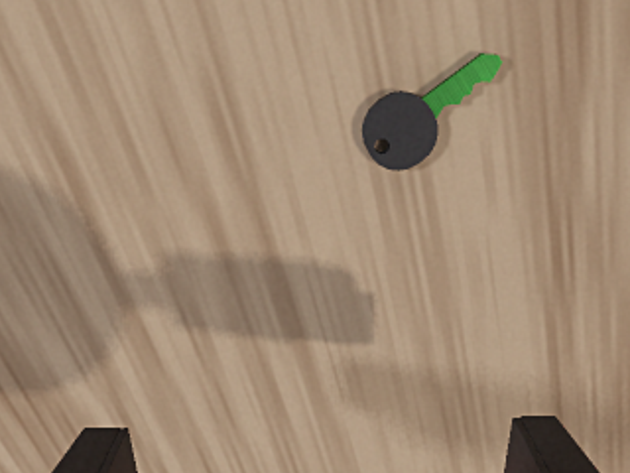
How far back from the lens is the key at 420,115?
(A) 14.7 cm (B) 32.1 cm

(A) 14.7 cm

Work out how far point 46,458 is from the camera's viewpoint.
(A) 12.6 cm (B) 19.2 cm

(B) 19.2 cm

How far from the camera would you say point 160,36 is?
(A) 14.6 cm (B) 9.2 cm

(A) 14.6 cm

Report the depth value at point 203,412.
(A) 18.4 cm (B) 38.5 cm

(A) 18.4 cm

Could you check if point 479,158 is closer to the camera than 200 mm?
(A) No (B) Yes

(B) Yes

